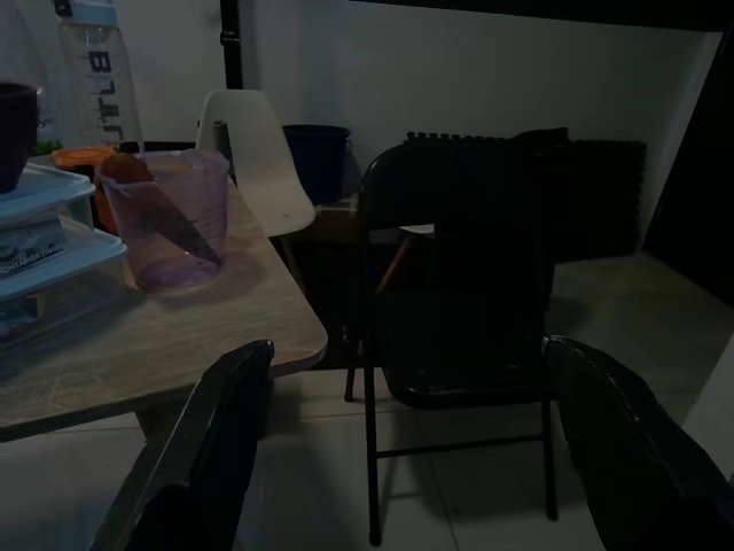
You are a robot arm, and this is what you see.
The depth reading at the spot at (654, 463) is 2.7 inches.
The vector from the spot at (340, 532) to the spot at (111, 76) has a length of 35.0 inches.
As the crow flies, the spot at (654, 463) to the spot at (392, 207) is 34.4 inches.
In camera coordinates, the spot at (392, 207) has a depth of 36.6 inches.
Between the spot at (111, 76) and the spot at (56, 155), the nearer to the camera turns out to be the spot at (56, 155).
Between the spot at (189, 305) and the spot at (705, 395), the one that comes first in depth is the spot at (189, 305).
